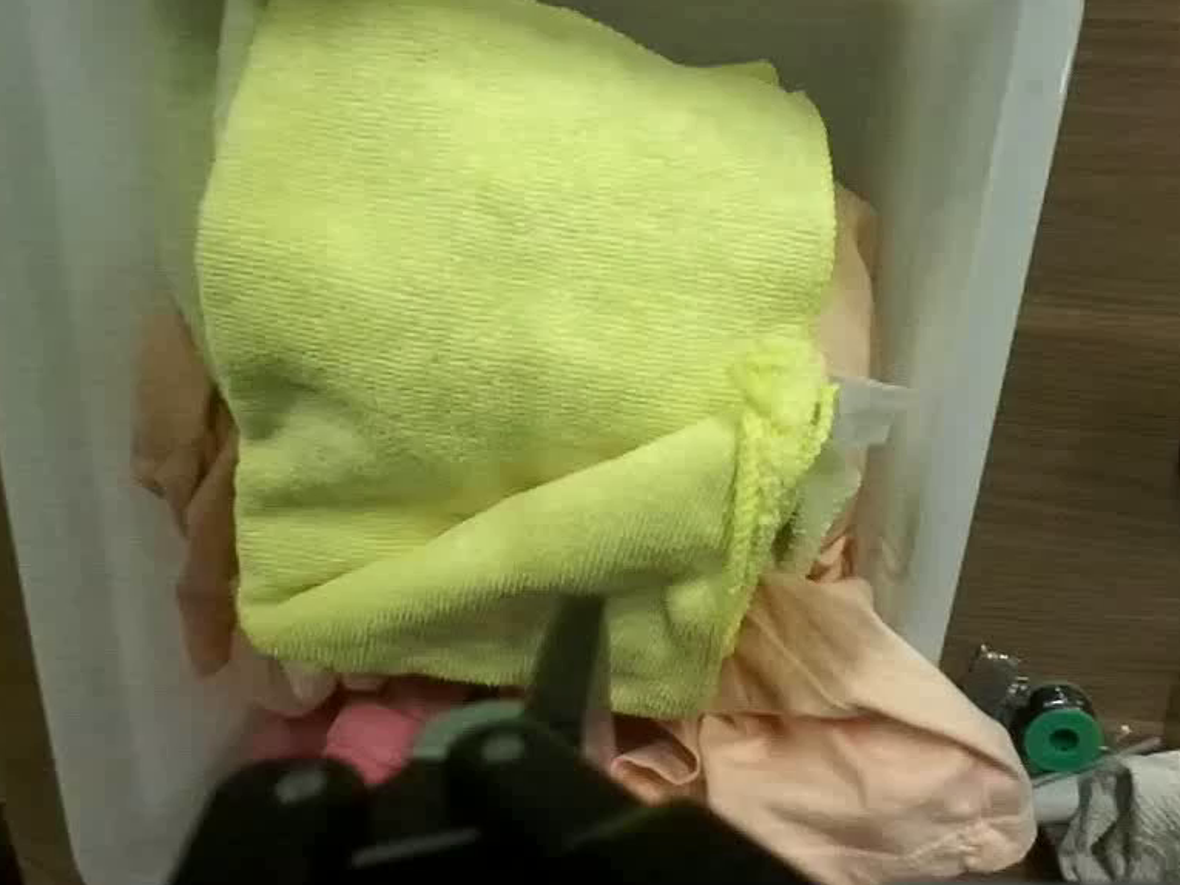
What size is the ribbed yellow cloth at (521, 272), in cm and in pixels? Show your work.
Real span ≈ 19.3 cm
Opposite edges: (461, 679), (560, 10)
Span in pixels = sqrt((560 - 461)^2 + (679 - 10)^2) = 676 px
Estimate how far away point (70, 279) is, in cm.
31.6
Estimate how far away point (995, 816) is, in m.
0.318
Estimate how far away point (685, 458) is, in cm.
27.9
